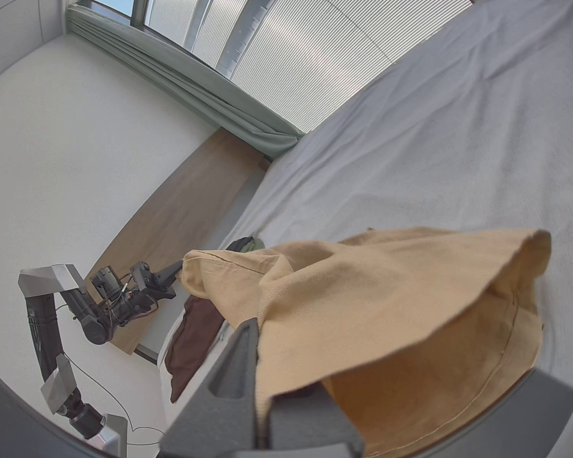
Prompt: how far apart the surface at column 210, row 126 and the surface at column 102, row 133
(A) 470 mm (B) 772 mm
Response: (B) 772 mm

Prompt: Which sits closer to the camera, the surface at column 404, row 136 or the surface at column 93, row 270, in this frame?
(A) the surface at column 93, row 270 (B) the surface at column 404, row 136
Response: (B) the surface at column 404, row 136

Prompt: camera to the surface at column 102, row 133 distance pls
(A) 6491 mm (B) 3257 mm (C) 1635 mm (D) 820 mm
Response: (D) 820 mm

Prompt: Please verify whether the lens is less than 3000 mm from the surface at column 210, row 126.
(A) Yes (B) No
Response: (A) Yes

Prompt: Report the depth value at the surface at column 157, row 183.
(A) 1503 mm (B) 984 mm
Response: (B) 984 mm

